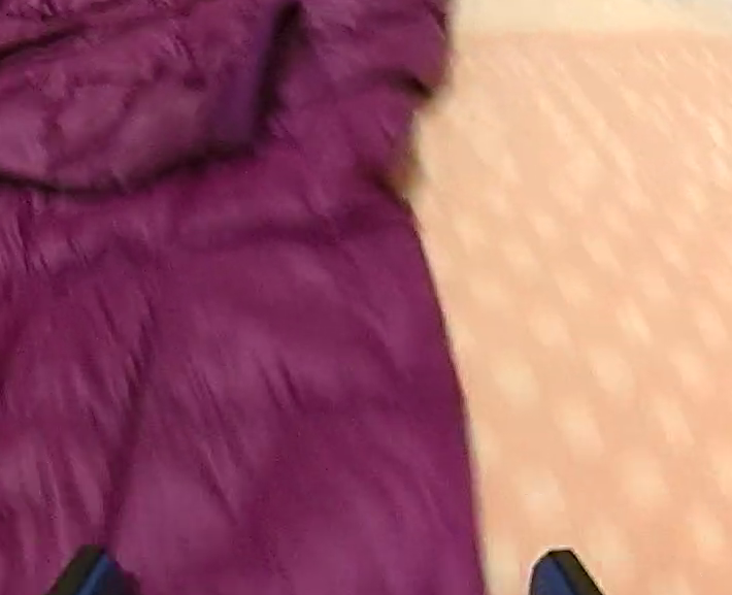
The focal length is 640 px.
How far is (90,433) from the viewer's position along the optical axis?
12.9cm

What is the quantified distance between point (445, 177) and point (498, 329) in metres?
0.063

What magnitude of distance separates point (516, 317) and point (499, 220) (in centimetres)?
3.6

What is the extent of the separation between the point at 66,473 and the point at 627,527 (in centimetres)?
11.8

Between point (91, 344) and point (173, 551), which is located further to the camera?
point (91, 344)

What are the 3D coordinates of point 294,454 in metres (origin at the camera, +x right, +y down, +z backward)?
(-0.014, 0.032, -0.127)

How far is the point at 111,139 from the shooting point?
0.636 feet

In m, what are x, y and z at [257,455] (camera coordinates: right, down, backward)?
(-0.022, 0.032, -0.127)

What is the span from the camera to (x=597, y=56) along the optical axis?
0.262 meters

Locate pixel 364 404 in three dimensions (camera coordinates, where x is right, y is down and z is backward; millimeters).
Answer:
(0, 23, -134)

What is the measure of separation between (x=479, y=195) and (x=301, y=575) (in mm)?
121

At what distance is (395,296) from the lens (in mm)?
155

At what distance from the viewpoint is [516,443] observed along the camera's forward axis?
13.0cm

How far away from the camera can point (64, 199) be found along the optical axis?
0.629ft

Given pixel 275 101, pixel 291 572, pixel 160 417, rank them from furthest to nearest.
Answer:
pixel 275 101 → pixel 160 417 → pixel 291 572

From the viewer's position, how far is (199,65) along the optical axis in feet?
0.714

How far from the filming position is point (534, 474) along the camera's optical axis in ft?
0.407

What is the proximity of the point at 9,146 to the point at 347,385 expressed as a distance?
6.16 inches

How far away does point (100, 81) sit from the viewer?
22.7cm

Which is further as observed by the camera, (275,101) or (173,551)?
(275,101)

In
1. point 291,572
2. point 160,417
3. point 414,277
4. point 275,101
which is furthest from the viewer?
point 275,101

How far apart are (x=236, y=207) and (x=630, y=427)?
119mm

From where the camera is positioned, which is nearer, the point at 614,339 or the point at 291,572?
the point at 291,572
